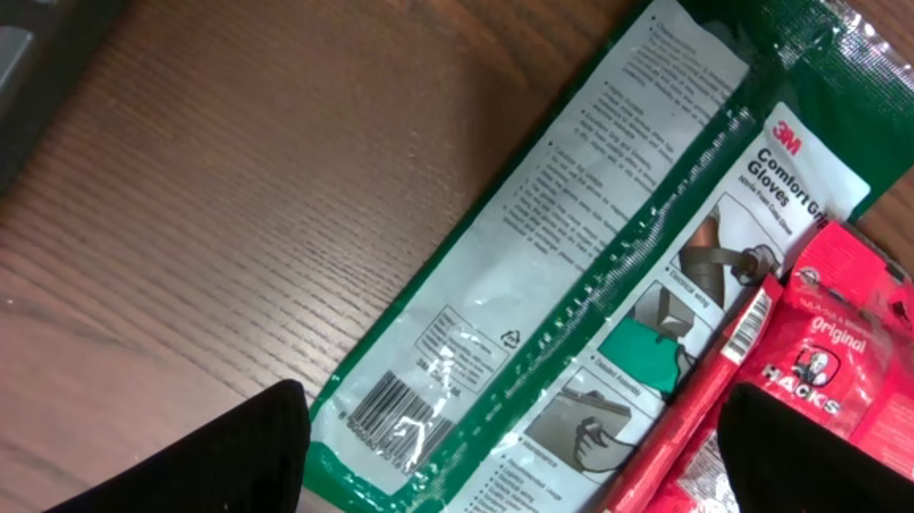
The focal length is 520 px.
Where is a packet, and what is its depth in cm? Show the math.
Position in the image: (748, 117)
Edges: (504, 173), (694, 358)
Span in the image = √((694 - 504)² + (358 - 173)²) = 265 px
True span ≈ 11.4 cm
Distance from the camera = focal length · true span / span in the image = 520 · 11.4 / 265 = 22.4 cm
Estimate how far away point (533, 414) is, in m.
0.22
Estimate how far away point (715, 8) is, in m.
0.21
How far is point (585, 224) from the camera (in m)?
0.21
